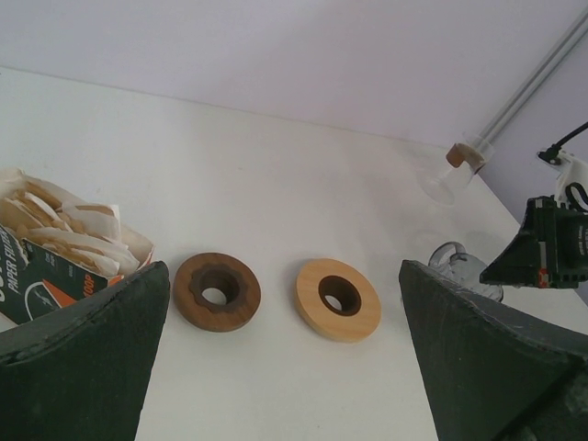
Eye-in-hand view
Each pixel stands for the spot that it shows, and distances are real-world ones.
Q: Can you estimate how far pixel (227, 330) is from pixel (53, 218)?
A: 19.9 cm
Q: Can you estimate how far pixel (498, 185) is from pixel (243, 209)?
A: 74.1 cm
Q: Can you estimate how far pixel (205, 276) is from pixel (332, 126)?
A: 52.9 cm
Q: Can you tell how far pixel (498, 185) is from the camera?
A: 101.3 cm
